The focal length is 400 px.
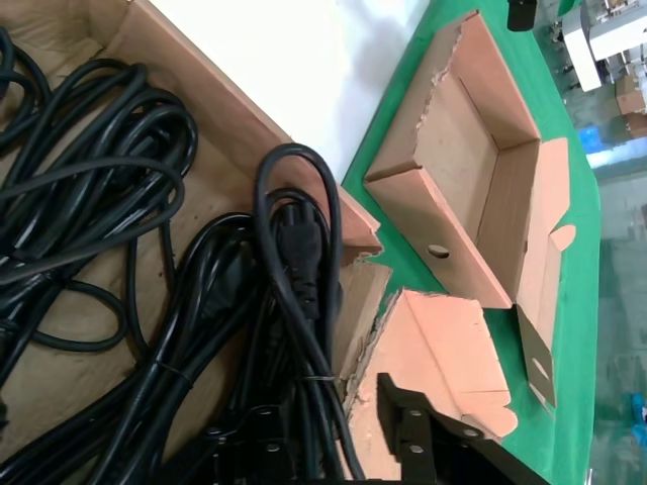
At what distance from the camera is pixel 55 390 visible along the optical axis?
164 millimetres

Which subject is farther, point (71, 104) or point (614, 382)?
point (614, 382)

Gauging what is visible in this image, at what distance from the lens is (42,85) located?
0.171m

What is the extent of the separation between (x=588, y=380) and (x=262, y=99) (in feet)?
2.123

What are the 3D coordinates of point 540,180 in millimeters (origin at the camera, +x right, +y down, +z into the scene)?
(276, -82, 505)

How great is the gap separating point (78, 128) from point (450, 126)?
36.7 cm

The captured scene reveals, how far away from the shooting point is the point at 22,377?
156 mm

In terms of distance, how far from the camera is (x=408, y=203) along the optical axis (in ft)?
0.999

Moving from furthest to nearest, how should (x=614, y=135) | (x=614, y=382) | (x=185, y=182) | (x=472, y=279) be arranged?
(x=614, y=135) > (x=614, y=382) > (x=472, y=279) > (x=185, y=182)

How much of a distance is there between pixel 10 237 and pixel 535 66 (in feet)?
2.641

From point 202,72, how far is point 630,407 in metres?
4.374

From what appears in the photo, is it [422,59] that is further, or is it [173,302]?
[422,59]

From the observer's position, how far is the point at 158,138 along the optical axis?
195 millimetres

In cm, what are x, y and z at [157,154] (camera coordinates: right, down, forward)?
(-8.4, -4.5, 19.8)

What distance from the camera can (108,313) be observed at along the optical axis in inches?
7.18

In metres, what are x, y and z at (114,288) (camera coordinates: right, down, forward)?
(-0.099, 0.021, 0.185)

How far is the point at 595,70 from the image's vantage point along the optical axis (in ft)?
14.721

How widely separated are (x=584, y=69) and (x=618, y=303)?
272.7 cm

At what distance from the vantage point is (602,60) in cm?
469.2

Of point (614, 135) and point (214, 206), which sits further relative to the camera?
point (614, 135)

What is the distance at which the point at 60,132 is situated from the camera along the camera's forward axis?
0.574 feet

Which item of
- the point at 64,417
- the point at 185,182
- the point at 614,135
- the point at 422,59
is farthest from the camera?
the point at 614,135

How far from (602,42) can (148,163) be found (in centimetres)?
538.2
